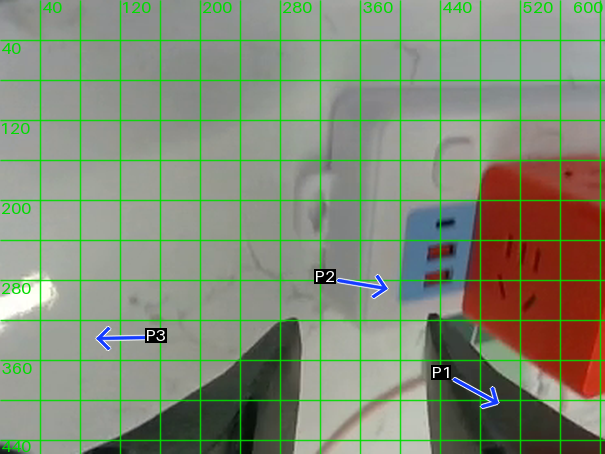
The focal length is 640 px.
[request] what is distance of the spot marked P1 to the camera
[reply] 3.5 in from the camera.
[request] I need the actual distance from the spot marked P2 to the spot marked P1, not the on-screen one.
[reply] roughly 4.7 in
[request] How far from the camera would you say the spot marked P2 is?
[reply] The depth is 8.3 in.
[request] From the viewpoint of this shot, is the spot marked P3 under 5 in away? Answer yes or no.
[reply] No
